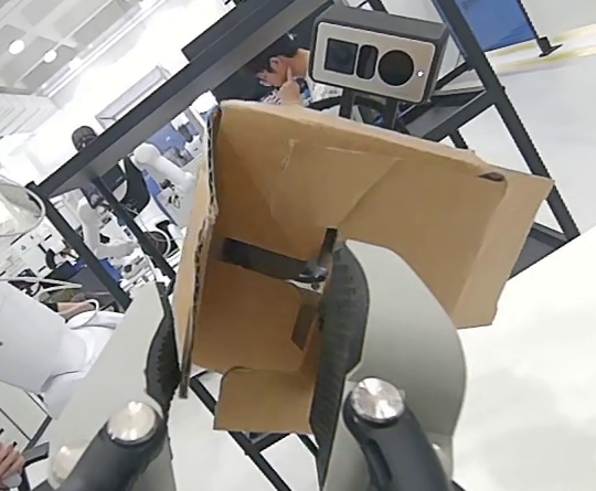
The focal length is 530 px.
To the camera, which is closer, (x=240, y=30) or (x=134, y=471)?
(x=134, y=471)

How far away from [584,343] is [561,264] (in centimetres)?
13.6

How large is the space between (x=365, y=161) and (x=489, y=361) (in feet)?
1.53

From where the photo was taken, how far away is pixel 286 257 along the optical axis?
141 millimetres

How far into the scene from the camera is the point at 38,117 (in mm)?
5298

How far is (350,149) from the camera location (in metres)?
0.14

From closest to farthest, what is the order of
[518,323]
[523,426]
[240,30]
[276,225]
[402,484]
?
1. [402,484]
2. [276,225]
3. [523,426]
4. [518,323]
5. [240,30]

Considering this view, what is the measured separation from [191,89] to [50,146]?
4963 millimetres

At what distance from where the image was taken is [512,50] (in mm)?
3050

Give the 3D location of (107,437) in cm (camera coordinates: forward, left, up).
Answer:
(8.0, 2.9, -2.9)

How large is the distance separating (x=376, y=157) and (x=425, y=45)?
146mm

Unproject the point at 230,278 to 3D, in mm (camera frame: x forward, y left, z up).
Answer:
(141, 18, -9)

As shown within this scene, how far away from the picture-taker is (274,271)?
142mm

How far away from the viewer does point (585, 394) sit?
449 mm

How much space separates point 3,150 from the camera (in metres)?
5.19

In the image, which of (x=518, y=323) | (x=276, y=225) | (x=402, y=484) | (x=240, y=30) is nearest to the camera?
(x=402, y=484)

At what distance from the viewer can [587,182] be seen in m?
1.58

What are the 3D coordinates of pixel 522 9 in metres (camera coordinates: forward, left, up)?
(2.721, -1.135, 1.183)

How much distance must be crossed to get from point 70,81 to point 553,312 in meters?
5.65

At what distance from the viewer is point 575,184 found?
1.62m

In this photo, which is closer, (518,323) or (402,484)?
(402,484)

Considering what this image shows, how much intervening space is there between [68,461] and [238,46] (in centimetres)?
90.1
